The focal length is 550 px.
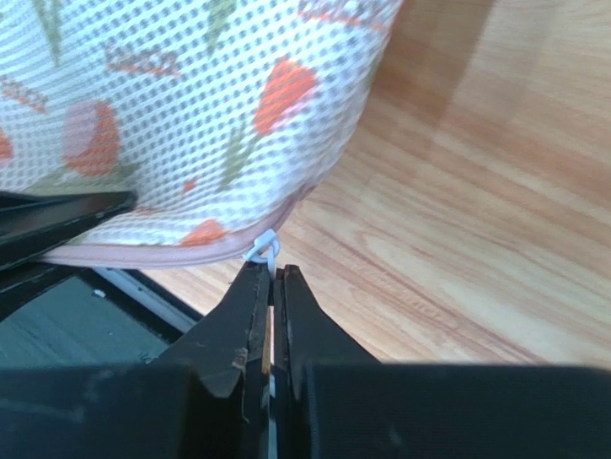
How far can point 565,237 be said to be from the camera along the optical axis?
153mm

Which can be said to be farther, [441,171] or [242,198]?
[441,171]

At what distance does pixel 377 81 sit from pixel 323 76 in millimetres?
34

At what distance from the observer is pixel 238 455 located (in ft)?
0.177

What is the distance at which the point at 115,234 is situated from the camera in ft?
0.481

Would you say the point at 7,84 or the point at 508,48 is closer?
the point at 508,48

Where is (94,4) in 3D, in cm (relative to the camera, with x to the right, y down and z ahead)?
(-6.0, -6.4, 14.8)

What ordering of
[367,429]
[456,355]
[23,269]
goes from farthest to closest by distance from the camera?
[456,355]
[23,269]
[367,429]

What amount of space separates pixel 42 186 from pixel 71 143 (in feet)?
0.061

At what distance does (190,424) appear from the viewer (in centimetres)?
3.8

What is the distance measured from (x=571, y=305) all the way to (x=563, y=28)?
0.076m

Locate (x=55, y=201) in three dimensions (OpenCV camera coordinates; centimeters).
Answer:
(-7.2, -0.8, 15.2)

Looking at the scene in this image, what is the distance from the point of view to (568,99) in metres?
0.140

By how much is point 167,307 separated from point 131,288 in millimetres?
24

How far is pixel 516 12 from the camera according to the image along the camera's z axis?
138 millimetres

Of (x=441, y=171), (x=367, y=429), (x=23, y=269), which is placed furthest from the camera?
(x=441, y=171)

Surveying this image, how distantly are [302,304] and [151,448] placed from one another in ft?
0.254

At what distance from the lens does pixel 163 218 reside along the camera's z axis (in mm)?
149

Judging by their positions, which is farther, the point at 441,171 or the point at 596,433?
the point at 441,171

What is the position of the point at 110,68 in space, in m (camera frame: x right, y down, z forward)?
(-0.058, -0.047, 0.156)

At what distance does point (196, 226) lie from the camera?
143mm

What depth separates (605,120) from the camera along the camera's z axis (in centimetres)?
13.8

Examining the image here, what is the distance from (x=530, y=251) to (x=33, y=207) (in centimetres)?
14.3
